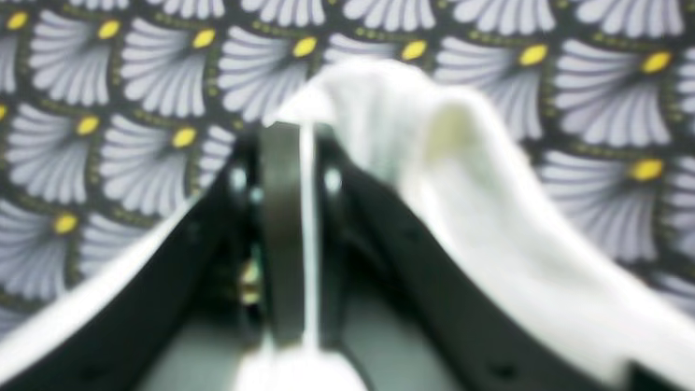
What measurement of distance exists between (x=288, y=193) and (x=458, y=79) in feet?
0.193

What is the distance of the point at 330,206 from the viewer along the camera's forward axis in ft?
0.312

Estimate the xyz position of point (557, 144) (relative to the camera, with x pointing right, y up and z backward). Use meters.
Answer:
(0.050, 0.012, -0.128)

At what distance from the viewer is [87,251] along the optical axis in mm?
132

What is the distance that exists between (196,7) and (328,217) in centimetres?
7.8

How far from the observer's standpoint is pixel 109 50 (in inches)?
5.36

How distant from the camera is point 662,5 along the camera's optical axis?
130mm

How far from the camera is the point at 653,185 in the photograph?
127mm

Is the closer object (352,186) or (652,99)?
(352,186)

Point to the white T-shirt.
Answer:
(453, 168)

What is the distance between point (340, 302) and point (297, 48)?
69 mm

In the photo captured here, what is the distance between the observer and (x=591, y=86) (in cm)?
12.8

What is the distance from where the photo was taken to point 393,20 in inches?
5.18

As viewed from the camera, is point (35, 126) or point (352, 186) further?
point (35, 126)

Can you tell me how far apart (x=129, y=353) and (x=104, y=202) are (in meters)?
0.085

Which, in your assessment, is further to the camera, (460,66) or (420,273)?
(460,66)

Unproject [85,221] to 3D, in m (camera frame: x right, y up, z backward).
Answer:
(-0.071, -0.007, -0.133)

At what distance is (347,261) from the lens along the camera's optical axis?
0.091 m
